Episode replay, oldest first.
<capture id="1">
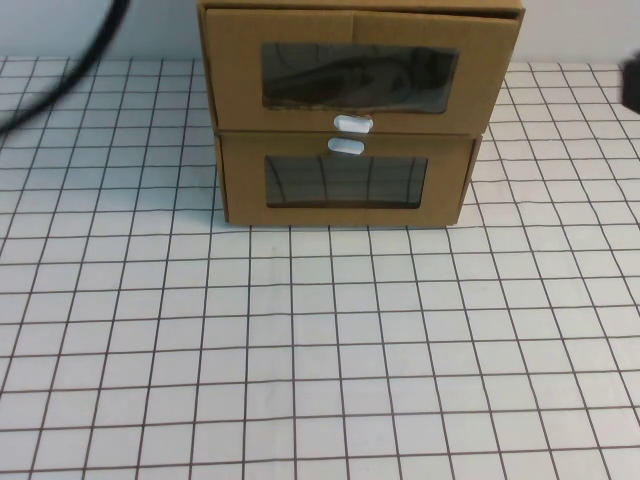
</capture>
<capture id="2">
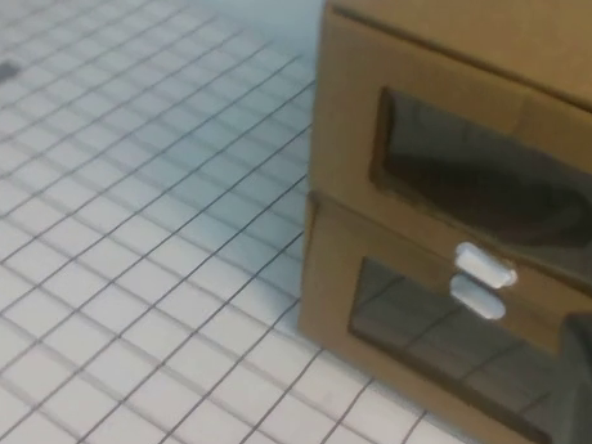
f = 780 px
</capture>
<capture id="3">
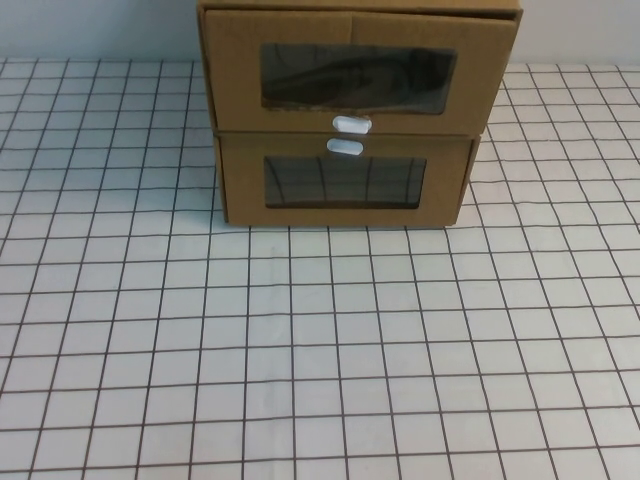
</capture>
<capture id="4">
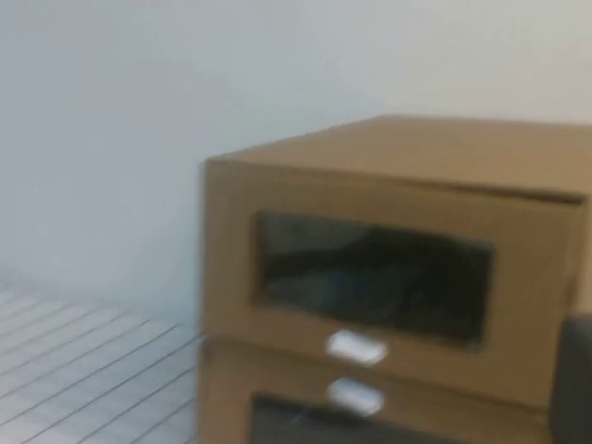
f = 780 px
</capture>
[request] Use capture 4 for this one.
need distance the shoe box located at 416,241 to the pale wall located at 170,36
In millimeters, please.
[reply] My estimate is 572 millimetres.
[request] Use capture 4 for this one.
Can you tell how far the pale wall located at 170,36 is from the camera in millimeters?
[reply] Somewhere near 968 millimetres.
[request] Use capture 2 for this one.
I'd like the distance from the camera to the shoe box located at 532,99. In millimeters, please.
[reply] That's 388 millimetres.
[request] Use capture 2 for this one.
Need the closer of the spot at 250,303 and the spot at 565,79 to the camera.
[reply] The spot at 565,79 is nearer.
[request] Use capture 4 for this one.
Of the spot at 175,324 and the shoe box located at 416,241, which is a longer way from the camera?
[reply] My answer is the spot at 175,324.
